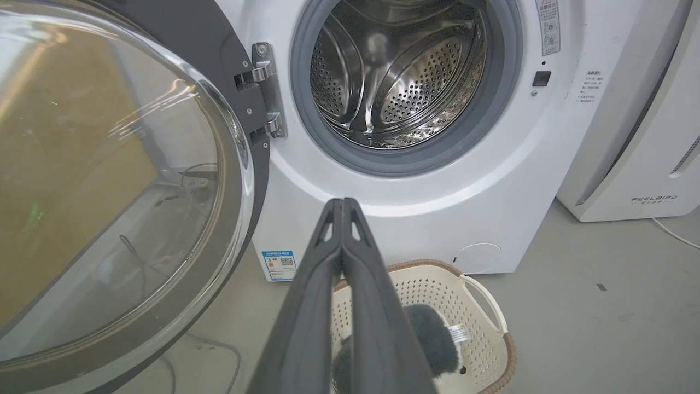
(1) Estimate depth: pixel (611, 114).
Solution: Approximately 0.634 m.
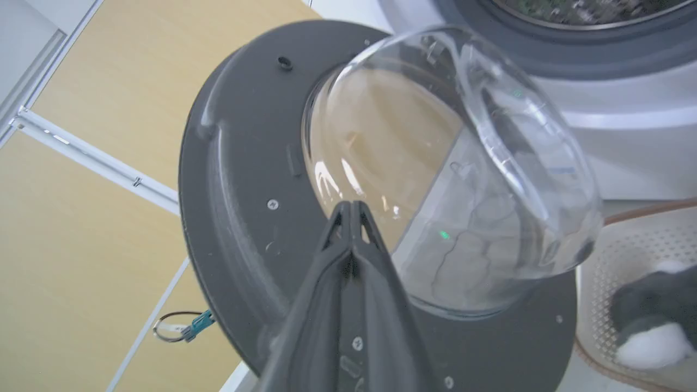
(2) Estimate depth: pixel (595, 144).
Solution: Approximately 0.403 m.
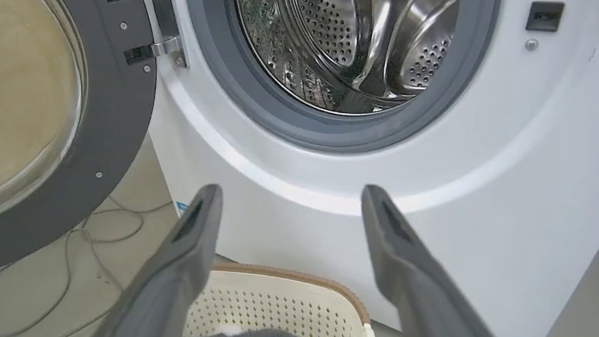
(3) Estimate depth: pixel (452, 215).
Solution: Approximately 0.380 m.
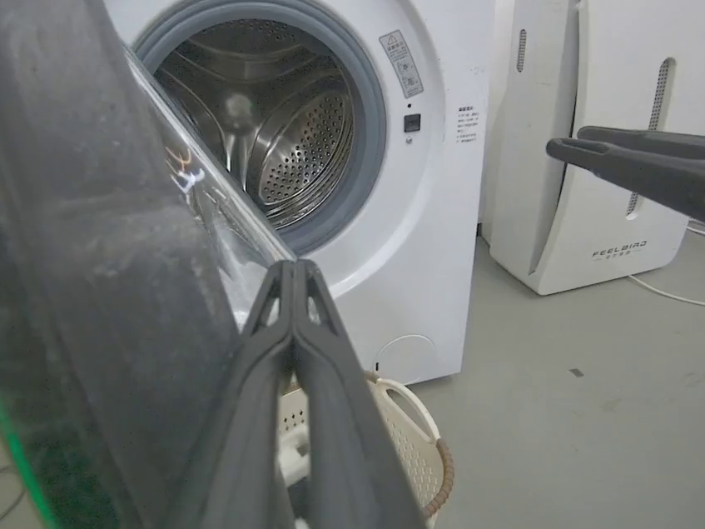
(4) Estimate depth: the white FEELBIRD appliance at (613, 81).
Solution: Approximately 0.736 m.
